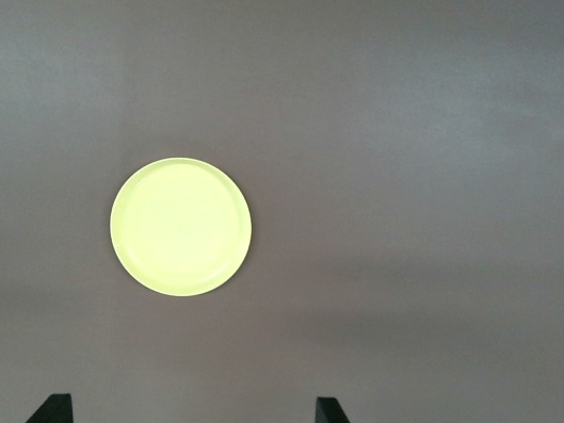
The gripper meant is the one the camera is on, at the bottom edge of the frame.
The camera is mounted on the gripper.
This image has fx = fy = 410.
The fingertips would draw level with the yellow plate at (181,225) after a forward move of 40.0 cm.
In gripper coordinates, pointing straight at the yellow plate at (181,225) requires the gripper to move up.
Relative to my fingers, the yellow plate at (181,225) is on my left.
